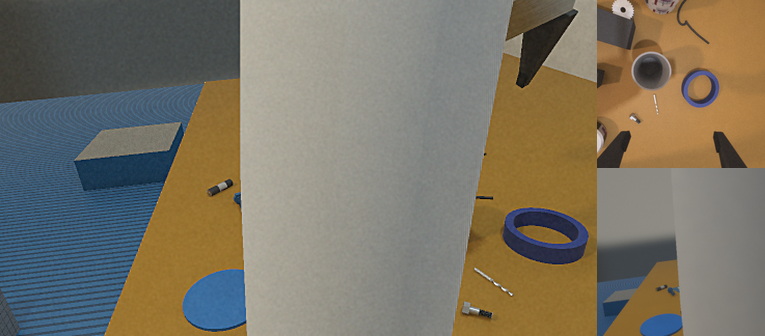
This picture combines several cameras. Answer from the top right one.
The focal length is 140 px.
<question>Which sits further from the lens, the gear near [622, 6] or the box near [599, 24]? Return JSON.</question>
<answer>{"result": "gear"}</answer>
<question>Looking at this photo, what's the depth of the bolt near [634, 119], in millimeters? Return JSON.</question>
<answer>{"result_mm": 332}</answer>
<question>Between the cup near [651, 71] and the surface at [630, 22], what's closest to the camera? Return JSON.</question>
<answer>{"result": "surface at [630, 22]"}</answer>
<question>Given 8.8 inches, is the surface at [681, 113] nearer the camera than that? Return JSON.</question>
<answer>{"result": false}</answer>
